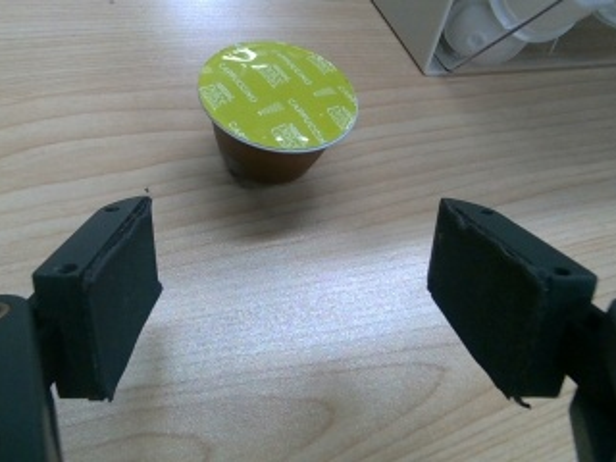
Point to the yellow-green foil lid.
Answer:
(278, 108)

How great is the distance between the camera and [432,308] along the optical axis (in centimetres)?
14.9

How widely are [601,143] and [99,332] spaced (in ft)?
0.82

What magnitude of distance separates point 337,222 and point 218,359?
0.07 metres

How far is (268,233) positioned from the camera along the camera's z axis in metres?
0.15

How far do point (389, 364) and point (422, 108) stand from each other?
0.425 feet

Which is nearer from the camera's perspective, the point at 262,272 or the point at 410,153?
the point at 262,272

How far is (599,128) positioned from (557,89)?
31 millimetres

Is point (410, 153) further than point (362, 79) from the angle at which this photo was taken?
No

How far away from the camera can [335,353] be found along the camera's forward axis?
0.13 metres

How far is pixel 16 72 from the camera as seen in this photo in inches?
6.43

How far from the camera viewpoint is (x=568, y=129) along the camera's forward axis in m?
0.23

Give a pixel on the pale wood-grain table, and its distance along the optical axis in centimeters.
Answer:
(4,116), 15.1 centimeters

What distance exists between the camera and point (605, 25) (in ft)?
0.78

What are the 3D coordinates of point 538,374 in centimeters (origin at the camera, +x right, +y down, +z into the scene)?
(4.1, 2.5, 7.8)

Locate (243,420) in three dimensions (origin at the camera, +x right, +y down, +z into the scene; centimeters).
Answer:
(-1.8, 5.3, 11.6)

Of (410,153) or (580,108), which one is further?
(580,108)

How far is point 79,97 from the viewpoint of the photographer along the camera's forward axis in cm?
16.4

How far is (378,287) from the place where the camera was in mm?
149
